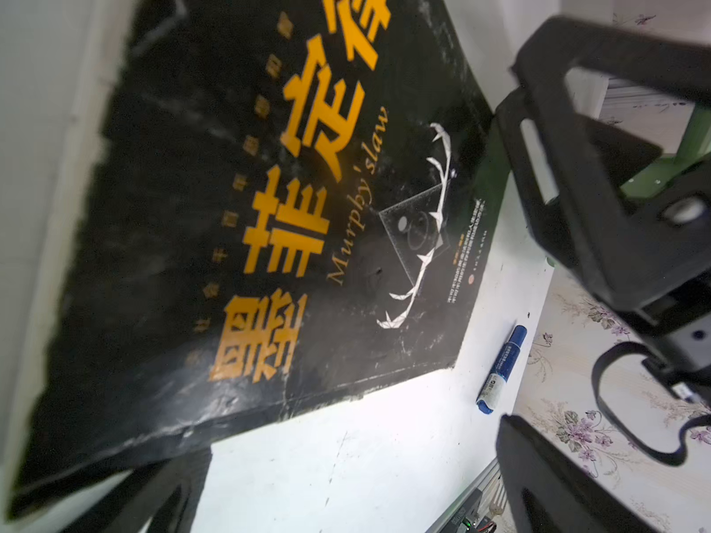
Operator: If you stretched a string from the point at (212, 495) straight to the point at (625, 219), how long would it be?
[a] 108 mm [b] 157 mm [c] 331 mm [d] 228 mm
Robot: [b]
Operator: please estimate depth for the point at (334, 69)
[a] 83 mm [b] 27 mm [c] 15 mm [d] 47 mm
Robot: [a]
Operator: Estimate the real-world distance between the point at (334, 69) and the point at (465, 82).
[a] 18 mm [b] 81 mm [c] 38 mm [d] 8 mm
Robot: [b]
